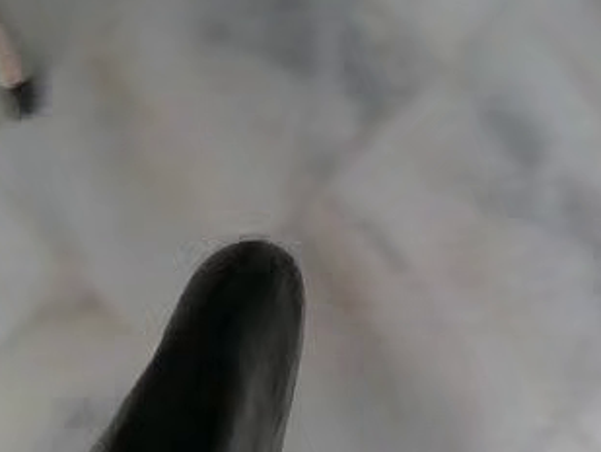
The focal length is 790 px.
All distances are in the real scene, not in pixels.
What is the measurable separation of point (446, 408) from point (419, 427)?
2.7 cm

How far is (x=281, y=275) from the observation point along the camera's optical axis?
0.098 m

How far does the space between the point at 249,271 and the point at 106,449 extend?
0.033m

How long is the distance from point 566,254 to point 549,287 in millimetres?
30

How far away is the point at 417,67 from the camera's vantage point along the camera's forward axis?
67.8 cm

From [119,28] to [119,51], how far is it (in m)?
0.027

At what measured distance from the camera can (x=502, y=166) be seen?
0.638 meters

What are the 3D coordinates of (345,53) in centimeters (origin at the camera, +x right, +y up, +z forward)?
(4.1, 15.1, 70.6)

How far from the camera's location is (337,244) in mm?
655

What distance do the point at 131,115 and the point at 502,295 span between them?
1.295ft

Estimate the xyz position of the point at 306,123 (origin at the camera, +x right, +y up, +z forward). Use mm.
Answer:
(6, 87, 694)

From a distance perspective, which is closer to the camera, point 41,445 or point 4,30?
point 41,445

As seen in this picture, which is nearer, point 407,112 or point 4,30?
point 407,112

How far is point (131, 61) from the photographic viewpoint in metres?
0.802

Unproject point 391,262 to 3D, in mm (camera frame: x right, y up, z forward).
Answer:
(76, -31, 642)

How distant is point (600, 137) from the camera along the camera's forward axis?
62.7cm

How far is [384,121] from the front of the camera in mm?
671

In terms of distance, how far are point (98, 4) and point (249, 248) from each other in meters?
0.781

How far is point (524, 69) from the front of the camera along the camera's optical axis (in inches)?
25.75

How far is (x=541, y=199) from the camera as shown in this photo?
24.64 inches
